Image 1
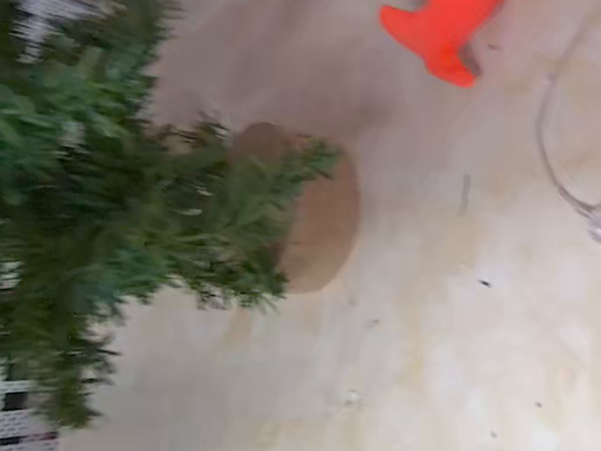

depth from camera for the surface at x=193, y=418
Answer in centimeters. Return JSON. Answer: {"estimate_cm": 55.7}
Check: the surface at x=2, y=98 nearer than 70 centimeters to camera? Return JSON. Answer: {"estimate": true}
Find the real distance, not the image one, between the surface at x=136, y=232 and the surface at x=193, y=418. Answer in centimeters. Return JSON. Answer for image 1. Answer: {"estimate_cm": 30.0}
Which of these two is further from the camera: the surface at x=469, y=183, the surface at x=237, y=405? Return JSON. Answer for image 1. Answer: {"estimate": "surface at x=237, y=405"}
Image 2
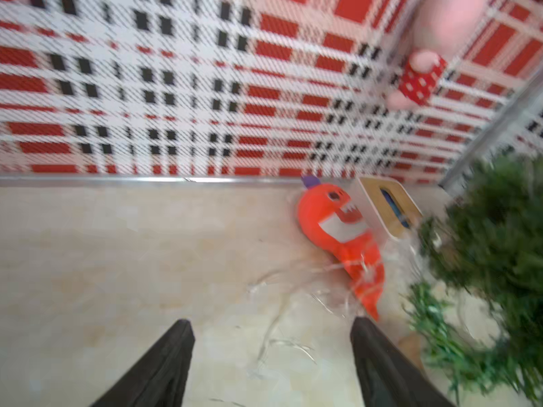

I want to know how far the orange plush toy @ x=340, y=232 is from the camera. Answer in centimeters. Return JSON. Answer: {"estimate_cm": 36.9}
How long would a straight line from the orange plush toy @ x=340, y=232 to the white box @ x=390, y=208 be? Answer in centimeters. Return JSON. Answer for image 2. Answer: {"estimate_cm": 18.0}
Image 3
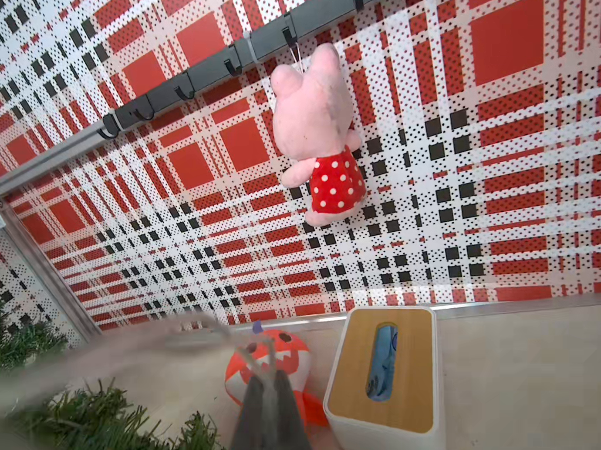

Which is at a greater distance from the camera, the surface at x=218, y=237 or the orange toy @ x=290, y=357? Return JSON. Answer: {"estimate": "surface at x=218, y=237"}
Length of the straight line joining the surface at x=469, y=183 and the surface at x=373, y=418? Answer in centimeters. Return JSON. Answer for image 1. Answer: {"estimate_cm": 15.3}
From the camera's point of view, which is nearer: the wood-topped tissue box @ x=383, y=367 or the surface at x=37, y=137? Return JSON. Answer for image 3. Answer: {"estimate": "wood-topped tissue box @ x=383, y=367"}
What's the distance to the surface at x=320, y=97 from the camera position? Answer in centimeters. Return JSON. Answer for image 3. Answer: {"estimate_cm": 35.2}
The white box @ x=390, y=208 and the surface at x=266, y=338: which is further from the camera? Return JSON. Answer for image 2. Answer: {"estimate": "white box @ x=390, y=208"}
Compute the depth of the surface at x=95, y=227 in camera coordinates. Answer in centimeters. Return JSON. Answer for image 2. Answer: {"estimate_cm": 34.6}
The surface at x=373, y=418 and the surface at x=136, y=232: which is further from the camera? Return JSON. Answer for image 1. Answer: {"estimate": "surface at x=373, y=418"}
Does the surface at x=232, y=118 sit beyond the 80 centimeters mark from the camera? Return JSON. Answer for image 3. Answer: {"estimate": false}
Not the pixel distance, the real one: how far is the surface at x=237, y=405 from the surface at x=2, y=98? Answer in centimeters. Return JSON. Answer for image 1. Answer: {"estimate_cm": 29.5}
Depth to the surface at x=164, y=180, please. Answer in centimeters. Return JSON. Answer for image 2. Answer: {"estimate_cm": 46.1}
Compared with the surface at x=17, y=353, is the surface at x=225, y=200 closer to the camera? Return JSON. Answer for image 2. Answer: {"estimate": false}
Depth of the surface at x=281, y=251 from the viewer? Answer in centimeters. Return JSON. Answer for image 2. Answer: {"estimate_cm": 40.3}
